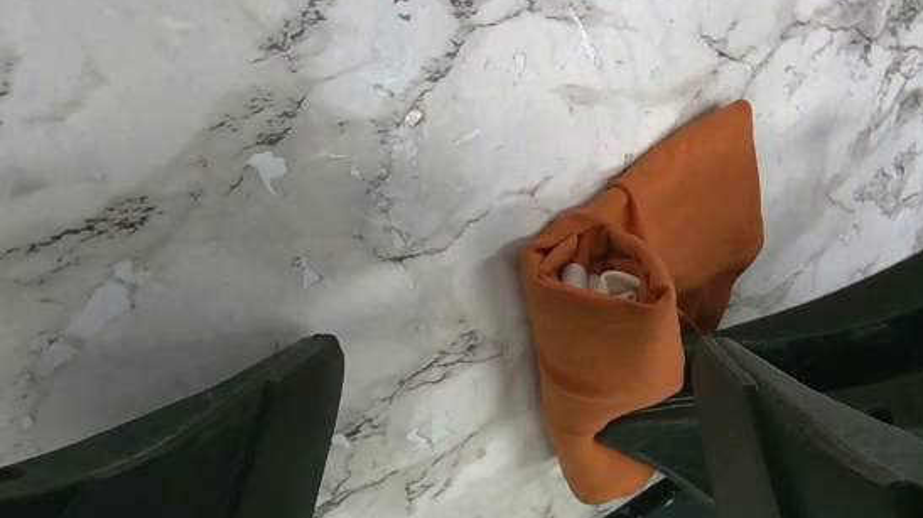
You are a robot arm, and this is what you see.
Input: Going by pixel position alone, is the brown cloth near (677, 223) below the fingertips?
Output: No.
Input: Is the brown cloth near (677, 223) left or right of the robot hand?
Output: Hmm, right.
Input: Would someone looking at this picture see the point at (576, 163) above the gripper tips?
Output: Yes.
